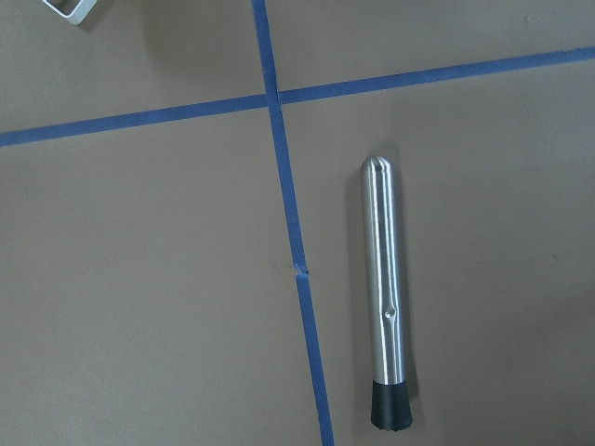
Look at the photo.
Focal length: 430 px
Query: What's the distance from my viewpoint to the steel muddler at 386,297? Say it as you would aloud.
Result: Thirty-three centimetres
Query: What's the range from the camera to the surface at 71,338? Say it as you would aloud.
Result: Thirty-four centimetres
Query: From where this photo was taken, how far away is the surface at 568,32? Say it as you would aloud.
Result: Thirty-four centimetres
